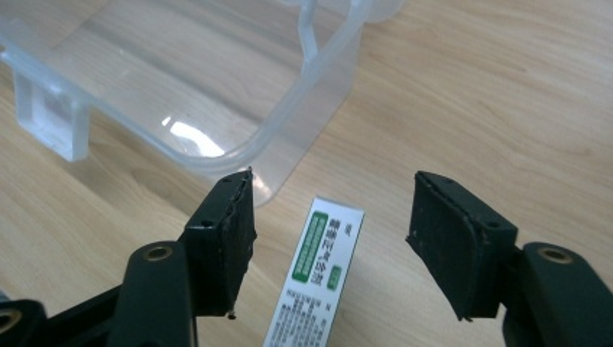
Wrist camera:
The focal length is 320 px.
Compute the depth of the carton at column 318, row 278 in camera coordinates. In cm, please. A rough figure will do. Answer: 15 centimeters
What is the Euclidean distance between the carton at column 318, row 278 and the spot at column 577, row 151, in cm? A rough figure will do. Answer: 27 centimeters
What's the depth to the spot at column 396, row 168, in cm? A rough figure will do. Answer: 27 centimeters
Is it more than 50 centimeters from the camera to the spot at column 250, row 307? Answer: no
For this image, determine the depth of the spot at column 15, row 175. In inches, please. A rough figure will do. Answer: 11 inches
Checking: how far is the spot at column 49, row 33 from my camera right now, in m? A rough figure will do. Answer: 0.35 meters
